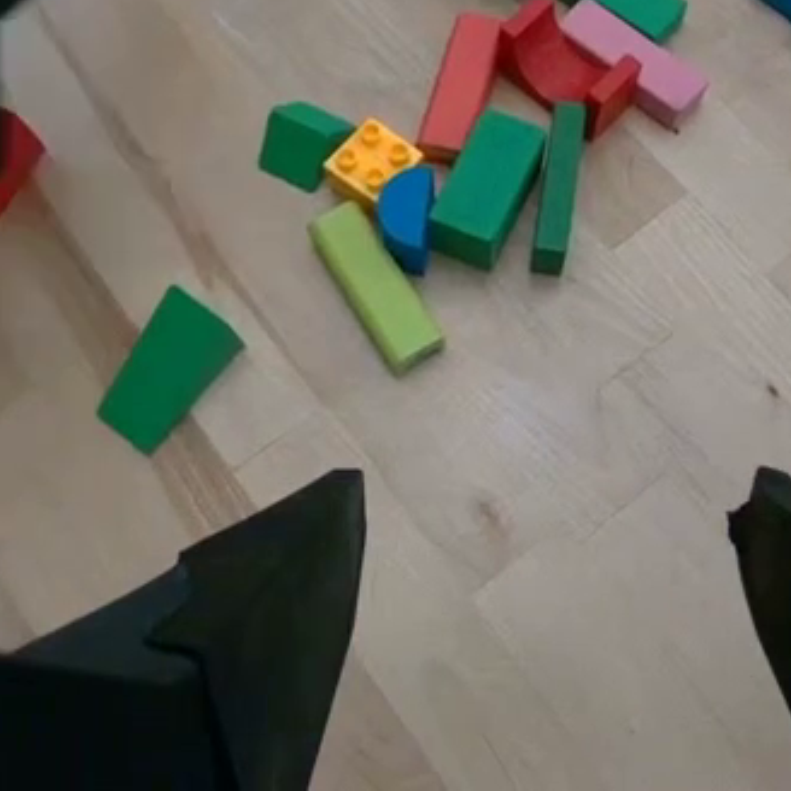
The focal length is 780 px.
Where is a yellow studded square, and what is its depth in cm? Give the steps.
Pixel: (375, 153)
Edges: (341, 193), (399, 135)
Size in pixels = sqrt((399 - 341)**2 + (193 - 135)**2) = 82 px
Physical size ~ 3.6 cm
Distance from the camera = focal length * physical size / size in pixels = 780 * 3.6 / 82 = 34.2 cm
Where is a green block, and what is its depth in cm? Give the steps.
Pixel: (186, 346)
Edges: (116, 428), (210, 312)
Size in pixels = sqrt((210 - 116)**2 + (428 - 312)**2) = 149 px
Physical size ~ 6.2 cm
Distance from the camera = focal length * physical size / size in pixels = 780 * 6.2 / 149 = 32.5 cm
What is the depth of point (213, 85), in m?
0.376
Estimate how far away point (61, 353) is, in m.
0.333
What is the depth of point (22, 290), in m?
0.342
